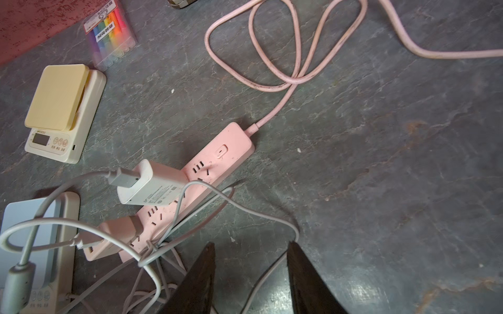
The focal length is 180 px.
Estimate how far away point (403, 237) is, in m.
0.186
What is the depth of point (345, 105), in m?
0.227
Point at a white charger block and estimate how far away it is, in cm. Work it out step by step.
Position in the image: (156, 190)
Opposite edges: (146, 204), (159, 163)
Span in pixels = √((159 - 146)² + (204 - 163)²) = 43 px
Real span ≈ 4.8 cm
Distance = focal length · real span / span in pixels = 180 · 4.8 / 43 = 20.1 cm
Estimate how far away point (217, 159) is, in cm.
22.9
